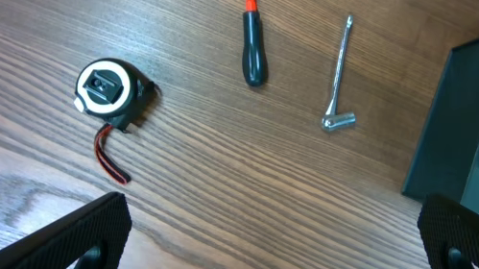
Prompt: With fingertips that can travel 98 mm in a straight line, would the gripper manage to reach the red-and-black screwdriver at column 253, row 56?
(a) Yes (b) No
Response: b

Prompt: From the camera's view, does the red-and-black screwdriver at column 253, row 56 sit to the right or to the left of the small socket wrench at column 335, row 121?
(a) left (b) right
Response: a

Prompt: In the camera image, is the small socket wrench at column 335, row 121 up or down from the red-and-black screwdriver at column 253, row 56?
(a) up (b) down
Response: b

